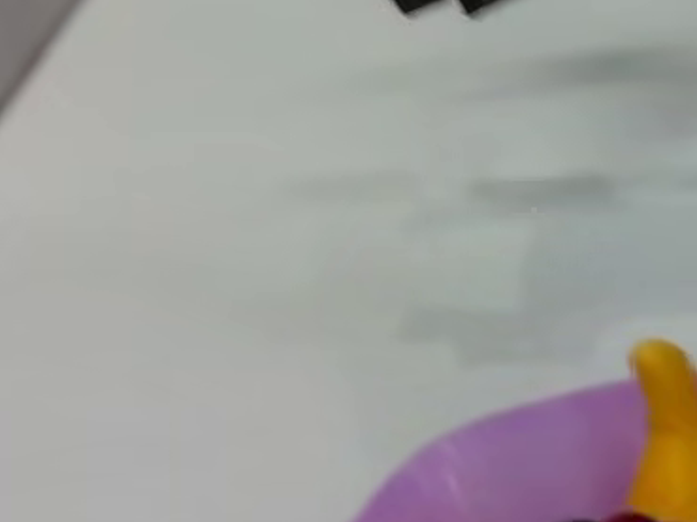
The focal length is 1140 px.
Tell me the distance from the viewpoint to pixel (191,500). Roughly 413 mm from the viewpoint.
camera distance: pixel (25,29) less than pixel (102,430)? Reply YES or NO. NO
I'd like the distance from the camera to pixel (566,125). Pixel (566,125) sits about 473 mm away.
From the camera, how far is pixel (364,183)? The camera is 492 mm from pixel (364,183).
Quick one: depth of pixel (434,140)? About 495 mm from the camera.
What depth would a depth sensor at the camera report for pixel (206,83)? 580 mm or so.
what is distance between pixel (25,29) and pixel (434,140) roughly 265 mm
